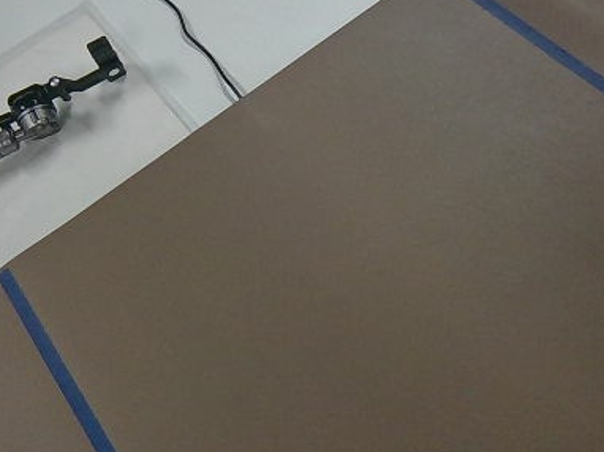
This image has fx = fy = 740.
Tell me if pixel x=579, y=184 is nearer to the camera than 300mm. no
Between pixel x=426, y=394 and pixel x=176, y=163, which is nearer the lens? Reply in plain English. Going with pixel x=426, y=394.
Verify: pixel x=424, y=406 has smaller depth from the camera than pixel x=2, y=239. yes
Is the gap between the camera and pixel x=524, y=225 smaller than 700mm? yes
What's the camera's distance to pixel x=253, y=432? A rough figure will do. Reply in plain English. 434mm.
